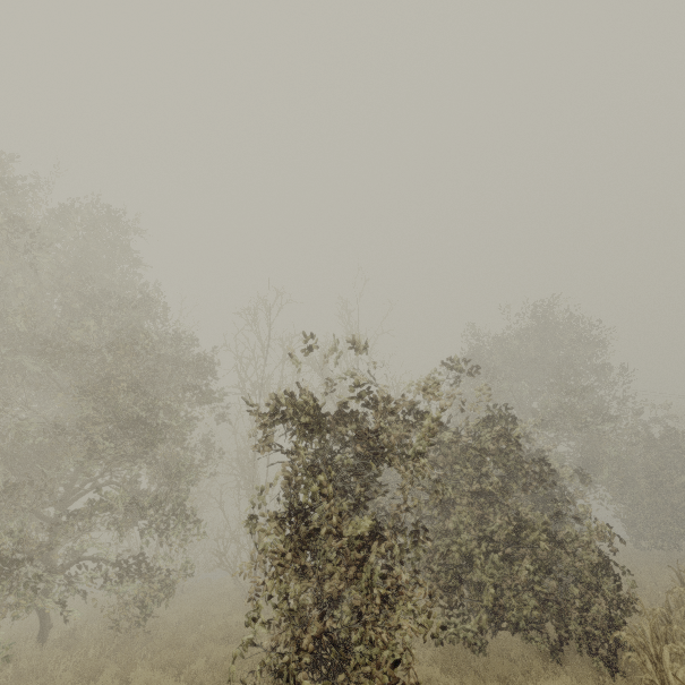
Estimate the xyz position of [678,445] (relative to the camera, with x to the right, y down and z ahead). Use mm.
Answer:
(15614, 4840, 17073)

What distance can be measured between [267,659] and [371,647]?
1.47 m

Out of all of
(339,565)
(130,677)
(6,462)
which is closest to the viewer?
(339,565)

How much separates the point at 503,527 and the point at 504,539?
349 millimetres

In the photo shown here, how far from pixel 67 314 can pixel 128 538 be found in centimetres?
987

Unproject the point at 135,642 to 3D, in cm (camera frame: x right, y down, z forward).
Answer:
(-614, 891, 1039)

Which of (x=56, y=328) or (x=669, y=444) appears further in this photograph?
(x=669, y=444)

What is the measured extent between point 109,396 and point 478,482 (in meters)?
9.58

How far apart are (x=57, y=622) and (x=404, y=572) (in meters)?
15.9

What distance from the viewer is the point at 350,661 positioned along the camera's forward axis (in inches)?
186

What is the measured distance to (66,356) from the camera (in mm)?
10156

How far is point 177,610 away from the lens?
13.8 metres

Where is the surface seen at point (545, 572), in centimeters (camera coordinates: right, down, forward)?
(435, 497, 778)

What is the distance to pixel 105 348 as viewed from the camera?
10.9m

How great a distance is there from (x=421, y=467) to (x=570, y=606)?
549 centimetres

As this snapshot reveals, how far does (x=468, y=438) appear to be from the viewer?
8.09 m

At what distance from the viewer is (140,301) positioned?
44.6 ft

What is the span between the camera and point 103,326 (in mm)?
11864

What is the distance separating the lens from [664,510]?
18108 mm

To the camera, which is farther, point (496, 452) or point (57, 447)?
point (57, 447)

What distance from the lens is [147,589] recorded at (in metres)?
10.2

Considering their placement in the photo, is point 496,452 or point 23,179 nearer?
point 496,452

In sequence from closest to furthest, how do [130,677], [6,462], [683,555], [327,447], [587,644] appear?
[327,447] → [587,644] → [130,677] → [6,462] → [683,555]
